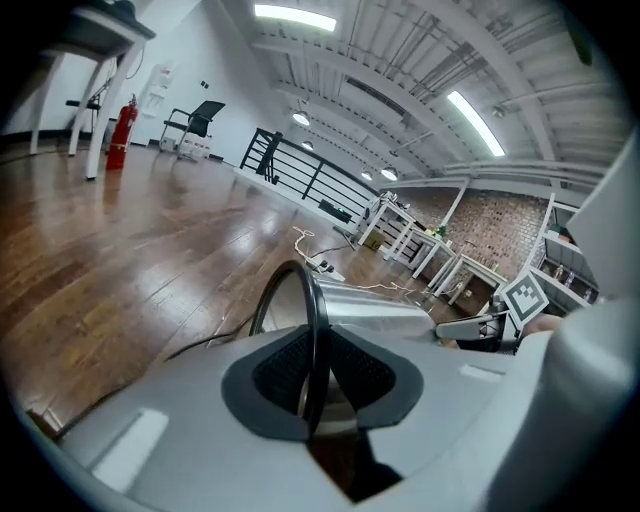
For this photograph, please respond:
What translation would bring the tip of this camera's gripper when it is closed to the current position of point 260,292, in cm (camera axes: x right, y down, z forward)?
(-17.9, 6.3, 31.1)

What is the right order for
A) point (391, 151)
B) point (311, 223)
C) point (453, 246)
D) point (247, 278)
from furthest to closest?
point (391, 151) > point (453, 246) > point (311, 223) > point (247, 278)

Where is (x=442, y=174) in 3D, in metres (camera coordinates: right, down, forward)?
(3.636, -2.312, 3.398)

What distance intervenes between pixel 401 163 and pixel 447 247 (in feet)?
14.376

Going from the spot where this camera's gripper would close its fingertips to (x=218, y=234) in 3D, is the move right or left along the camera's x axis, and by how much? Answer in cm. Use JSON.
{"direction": "left", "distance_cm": 41.7}

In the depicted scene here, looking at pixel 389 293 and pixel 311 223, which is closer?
pixel 389 293

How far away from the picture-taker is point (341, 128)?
4.682 metres

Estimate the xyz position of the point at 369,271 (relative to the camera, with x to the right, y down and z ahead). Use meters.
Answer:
(0.426, 0.154, 1.220)

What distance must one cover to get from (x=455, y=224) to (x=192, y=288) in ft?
13.322

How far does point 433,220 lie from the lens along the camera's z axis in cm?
328.0

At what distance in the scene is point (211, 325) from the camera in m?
0.258

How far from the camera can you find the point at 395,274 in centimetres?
168.9

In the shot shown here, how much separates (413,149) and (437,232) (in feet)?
9.985

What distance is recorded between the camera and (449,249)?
80.59 inches

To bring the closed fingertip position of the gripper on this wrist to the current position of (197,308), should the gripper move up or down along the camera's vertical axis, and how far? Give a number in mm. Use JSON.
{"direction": "down", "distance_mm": 69}

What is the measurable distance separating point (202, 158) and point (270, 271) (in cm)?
347.6

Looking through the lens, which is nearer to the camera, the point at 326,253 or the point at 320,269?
the point at 320,269

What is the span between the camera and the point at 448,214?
9.064 ft

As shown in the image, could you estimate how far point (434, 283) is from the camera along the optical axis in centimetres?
232.4

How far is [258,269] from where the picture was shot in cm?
50.7

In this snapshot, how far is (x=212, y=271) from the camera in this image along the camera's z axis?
0.382m

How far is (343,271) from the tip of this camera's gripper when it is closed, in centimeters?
81.5

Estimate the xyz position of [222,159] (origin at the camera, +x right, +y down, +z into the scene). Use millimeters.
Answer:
(-2673, -2614, 3395)

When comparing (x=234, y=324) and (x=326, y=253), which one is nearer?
(x=234, y=324)

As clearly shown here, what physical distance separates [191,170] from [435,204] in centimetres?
502.3

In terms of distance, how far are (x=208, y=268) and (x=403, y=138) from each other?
515.7 cm

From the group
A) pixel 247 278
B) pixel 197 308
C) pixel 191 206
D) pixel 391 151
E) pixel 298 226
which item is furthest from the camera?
pixel 391 151
